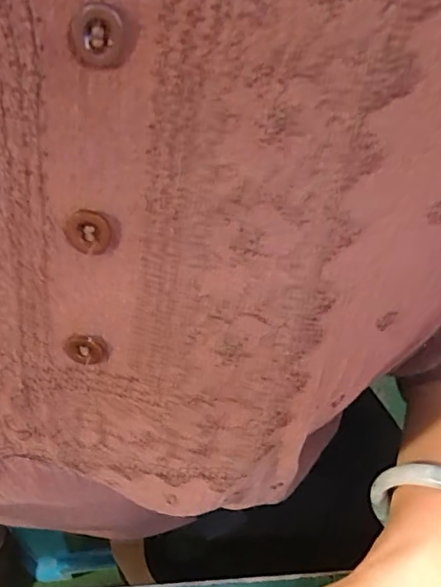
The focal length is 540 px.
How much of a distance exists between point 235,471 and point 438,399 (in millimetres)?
122

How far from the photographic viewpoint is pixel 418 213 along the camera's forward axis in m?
0.172

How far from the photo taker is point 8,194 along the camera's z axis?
152mm

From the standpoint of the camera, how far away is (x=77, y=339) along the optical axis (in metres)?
0.165

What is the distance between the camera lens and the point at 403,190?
6.61 inches

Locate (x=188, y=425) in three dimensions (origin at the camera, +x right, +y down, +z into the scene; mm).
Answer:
(-11, 46, 180)

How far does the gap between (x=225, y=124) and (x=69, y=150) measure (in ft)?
0.133

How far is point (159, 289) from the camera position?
6.32 inches

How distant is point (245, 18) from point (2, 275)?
89 millimetres

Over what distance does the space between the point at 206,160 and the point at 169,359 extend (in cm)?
5.6

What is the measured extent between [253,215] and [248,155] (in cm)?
1.5

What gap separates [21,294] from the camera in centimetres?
16.0

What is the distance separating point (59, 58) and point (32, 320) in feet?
0.226

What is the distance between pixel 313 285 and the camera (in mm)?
169

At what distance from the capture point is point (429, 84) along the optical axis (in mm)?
161

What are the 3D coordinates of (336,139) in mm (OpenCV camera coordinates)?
(27, -36, 160)

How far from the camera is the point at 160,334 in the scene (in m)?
0.164

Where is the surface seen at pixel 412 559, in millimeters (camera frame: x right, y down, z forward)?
(73, 102, 203)
